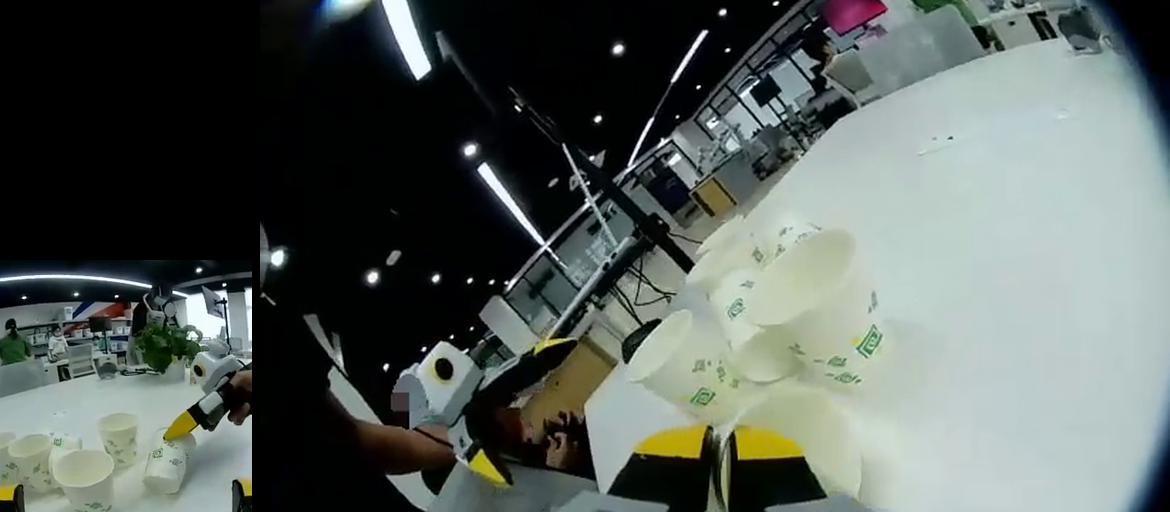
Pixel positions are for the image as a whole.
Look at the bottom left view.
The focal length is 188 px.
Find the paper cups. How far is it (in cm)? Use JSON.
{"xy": [88, 460], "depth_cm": 23.4}
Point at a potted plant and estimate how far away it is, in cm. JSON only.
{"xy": [164, 346], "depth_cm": 80.7}
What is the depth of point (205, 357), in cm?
29.6
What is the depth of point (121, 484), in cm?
28.1
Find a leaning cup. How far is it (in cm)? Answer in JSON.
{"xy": [164, 464], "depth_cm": 23.9}
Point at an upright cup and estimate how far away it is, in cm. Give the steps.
Location: (119, 438)
Edge pixels: (101, 441), (136, 441)
Span in the image = 136 - 101 = 35 px
True span ≈ 5.8 cm
Depth = focal length * true span / span in the image = 188 * 5.8 / 35 = 31.2 cm
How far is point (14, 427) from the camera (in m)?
0.53
